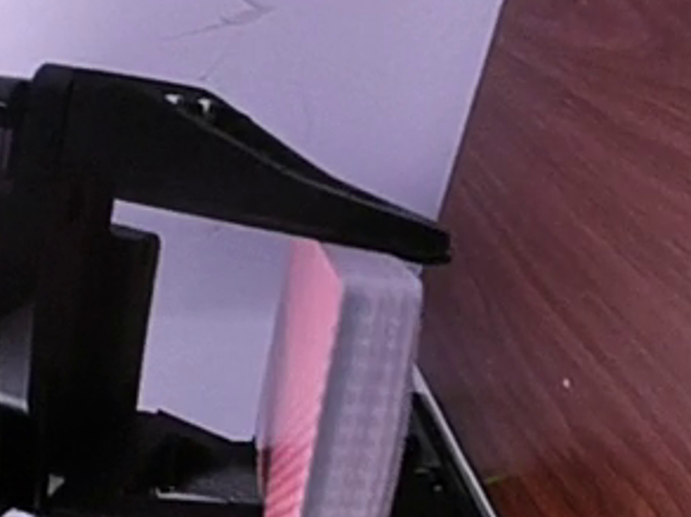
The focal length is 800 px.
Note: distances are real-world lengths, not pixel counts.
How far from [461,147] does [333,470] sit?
432mm

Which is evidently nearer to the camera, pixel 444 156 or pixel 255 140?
pixel 255 140

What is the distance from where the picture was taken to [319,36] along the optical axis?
53.9cm

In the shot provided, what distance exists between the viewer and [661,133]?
0.33 meters

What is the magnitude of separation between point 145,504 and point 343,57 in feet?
1.41

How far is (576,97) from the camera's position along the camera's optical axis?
402mm

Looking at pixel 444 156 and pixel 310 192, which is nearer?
pixel 310 192

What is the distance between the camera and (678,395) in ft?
1.00

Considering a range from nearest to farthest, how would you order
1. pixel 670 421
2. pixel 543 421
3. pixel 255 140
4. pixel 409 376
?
pixel 409 376 → pixel 255 140 → pixel 670 421 → pixel 543 421

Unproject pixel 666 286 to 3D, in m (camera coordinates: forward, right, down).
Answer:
(0.319, 0.135, 0.011)

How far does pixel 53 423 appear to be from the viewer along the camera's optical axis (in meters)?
0.17

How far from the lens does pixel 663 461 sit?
0.31 m

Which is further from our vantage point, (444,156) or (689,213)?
(444,156)

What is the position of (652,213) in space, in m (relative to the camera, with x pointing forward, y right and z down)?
(0.335, 0.135, -0.021)

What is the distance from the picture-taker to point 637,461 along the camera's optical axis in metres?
0.32

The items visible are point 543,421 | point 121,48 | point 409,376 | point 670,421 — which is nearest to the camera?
point 409,376

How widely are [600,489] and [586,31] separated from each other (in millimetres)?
235

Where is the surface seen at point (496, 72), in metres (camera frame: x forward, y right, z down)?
(0.497, 0.095, -0.120)

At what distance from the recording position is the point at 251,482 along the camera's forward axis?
0.20 m

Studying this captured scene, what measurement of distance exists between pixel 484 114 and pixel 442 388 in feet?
0.60

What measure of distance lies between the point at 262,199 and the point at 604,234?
0.26m

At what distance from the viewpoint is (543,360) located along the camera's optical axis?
408mm

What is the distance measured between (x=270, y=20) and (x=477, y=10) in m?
0.14
